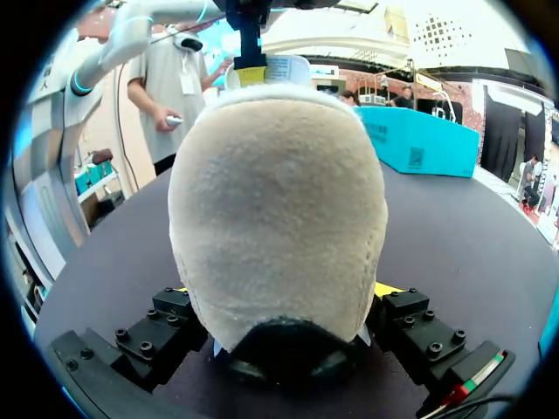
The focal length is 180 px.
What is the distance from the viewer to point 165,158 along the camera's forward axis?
0.641 metres

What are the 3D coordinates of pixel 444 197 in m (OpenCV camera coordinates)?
(0.268, -0.030, 0.240)

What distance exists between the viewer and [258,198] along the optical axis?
44mm

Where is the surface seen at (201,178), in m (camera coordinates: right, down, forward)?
(-0.025, -0.010, 0.045)

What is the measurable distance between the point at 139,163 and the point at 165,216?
2.572 m

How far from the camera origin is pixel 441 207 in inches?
8.42

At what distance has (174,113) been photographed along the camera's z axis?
0.546m

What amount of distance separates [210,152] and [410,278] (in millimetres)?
161

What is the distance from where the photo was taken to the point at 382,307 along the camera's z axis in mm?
71

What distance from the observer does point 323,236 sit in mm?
47

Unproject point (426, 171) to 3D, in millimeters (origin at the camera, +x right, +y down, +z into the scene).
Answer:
(309, -99, 329)

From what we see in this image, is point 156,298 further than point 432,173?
No

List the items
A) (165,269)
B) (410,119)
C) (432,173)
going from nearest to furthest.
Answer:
(165,269) → (410,119) → (432,173)

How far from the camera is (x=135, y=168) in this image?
70.49 inches

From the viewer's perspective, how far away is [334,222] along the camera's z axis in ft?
0.155

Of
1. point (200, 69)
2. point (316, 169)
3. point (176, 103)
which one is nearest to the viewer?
point (316, 169)

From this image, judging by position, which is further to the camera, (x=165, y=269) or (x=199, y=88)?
(x=199, y=88)

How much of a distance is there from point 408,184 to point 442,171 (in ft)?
0.544

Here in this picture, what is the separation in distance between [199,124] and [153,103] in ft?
2.612

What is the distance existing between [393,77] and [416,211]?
21.544 feet

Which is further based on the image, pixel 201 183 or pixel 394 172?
pixel 394 172

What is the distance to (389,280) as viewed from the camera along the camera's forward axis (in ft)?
0.414

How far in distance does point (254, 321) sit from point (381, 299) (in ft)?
0.202
